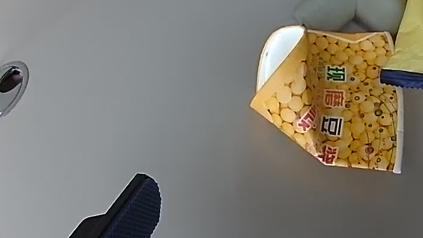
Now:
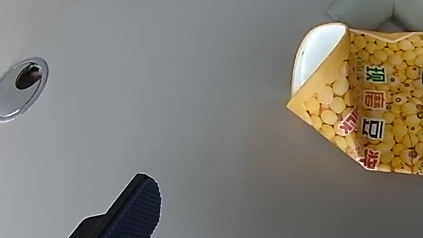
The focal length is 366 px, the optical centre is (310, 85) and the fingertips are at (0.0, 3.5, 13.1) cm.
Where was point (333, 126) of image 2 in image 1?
[292, 124]
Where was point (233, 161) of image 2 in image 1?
[203, 159]
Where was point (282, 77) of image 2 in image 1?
[249, 78]
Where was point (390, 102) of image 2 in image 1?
[349, 101]
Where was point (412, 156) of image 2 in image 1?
[368, 152]
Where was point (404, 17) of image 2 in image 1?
[367, 18]
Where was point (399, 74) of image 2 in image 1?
[359, 73]
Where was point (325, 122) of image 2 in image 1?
[284, 120]
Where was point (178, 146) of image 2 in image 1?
[153, 147]
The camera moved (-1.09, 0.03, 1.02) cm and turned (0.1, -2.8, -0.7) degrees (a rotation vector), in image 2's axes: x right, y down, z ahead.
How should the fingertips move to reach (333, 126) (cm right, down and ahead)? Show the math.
Same point in image 1: (292, 124)
Lens distortion: small
With the camera's turn undone = (292, 124) rotated by (-0.1, 2.8, 0.7) degrees = (309, 124)
Shift in x = 309 - 333 = -24 px
Pixels from centre = 309 - 310 = -1 px
Depth = (focal length * move right - pixels from centre * move ahead) / shift = (366 * (-1.09) - (-1) * 1.02) / (-24) = (-398.94 - (-1.02)) / (-24) = -397.92 / (-24) = 16.6 cm
Right of the camera = (x - centre x) * depth / focal length = (333 - 310) * 16.6 / 366 = 1.0 cm
Down from the camera = (y - centre y) * depth / focal length = (126 - 85) * 16.6 / 366 = 1.9 cm
Offset = (right, down, depth) - fingertips = (1.0, 1.9, 16.6) - (0.0, 3.5, 13.1) = (1.0, -1.6, 3.5) cm
Between the fingers? no
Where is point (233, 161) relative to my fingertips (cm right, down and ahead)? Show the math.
Same point in image 1: (203, 159)
Lens distortion: too large to triangulate
Depth by eye ≈ 18.4 cm
Right of the camera ≈ -4.0 cm
Down from the camera ≈ 3.9 cm
Offset = (right, down, depth) - fingertips = (-4.0, 3.9, 18.4) - (0.0, 3.5, 13.1) = (-4.0, 0.4, 5.3) cm
Between the fingers? no
